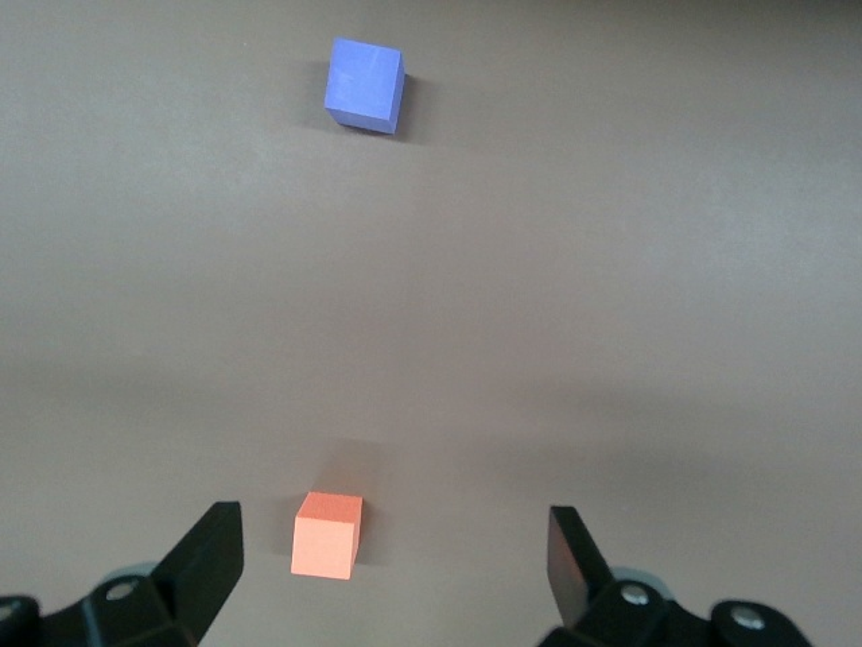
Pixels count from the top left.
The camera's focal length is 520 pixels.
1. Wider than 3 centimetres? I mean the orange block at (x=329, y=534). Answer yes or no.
yes
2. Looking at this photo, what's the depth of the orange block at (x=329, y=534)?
about 52.6 centimetres
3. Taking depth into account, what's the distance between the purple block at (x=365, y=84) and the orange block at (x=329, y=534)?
about 43.3 centimetres
